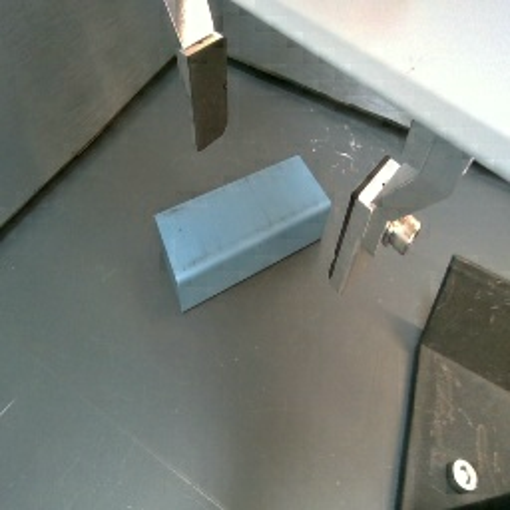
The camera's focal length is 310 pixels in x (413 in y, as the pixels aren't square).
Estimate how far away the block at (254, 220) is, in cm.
18.2
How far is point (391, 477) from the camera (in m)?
0.147
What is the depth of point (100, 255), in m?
0.196
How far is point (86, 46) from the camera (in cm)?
23.5
